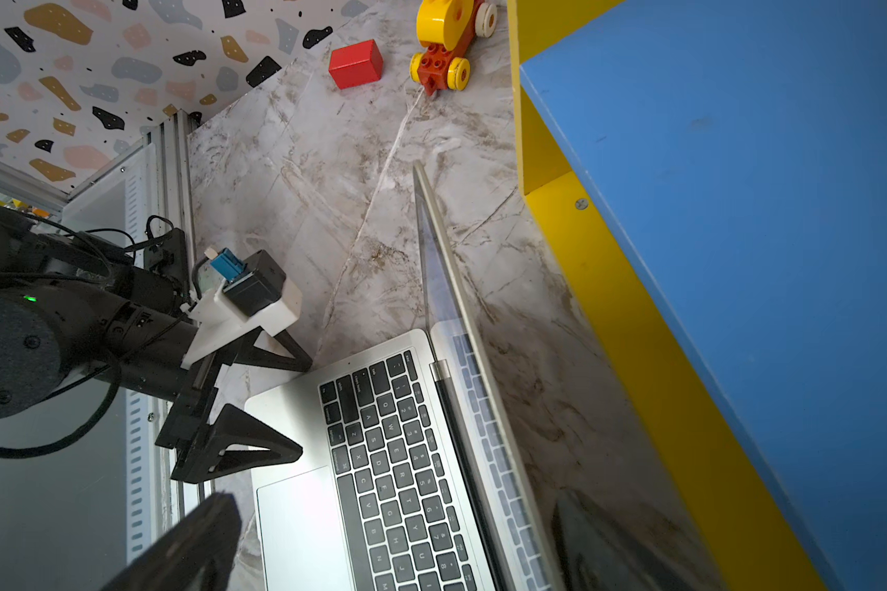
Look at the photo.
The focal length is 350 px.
The separation between the fingertips and the blue board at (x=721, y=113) measures 20.1 centimetres.
For a straight-on approach to the yellow-and-red toy, shift the end effector 4.4 centimetres to the right and 13.2 centimetres up.
As shown by the wrist cam, the gripper reaches the laptop in aim by moving down.
Counting only the direction the gripper points, the laptop is ahead of the jaw tips by 11.9 centimetres.
